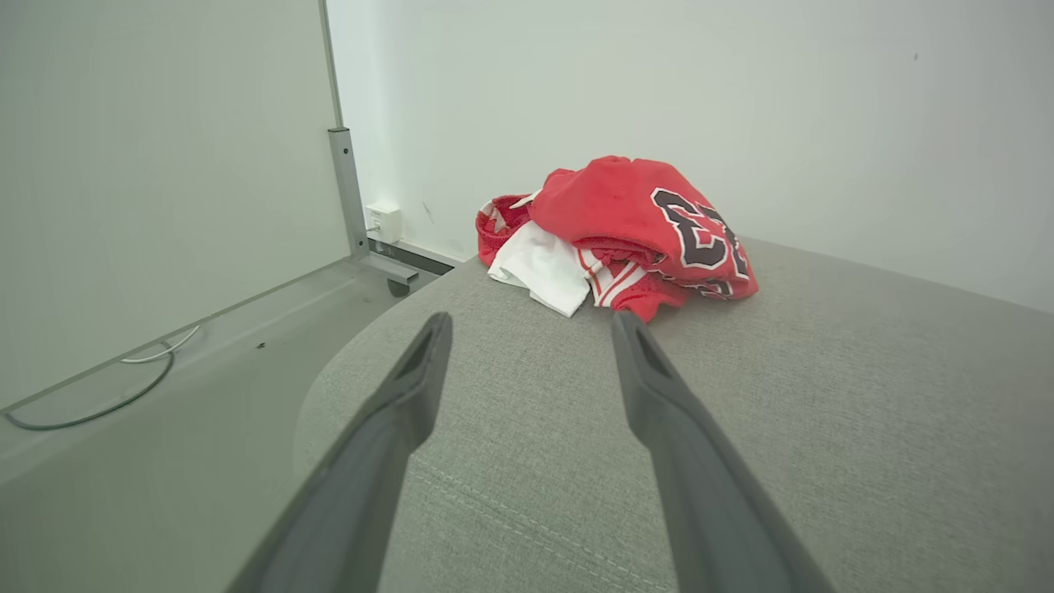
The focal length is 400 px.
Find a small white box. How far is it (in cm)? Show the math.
Position in the image: (385, 215)
Endpoints: (383, 202), (385, 242)
Apparent size = √((385 - 383)² + (242 - 202)²) = 40 px
Real size ≈ 10.7 cm
Distance from the camera = focal length × real size / apparent size = 400 × 10.7 / 40 = 107.0 cm
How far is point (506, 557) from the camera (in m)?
0.212
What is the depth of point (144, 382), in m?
0.775
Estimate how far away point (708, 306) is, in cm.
34.7
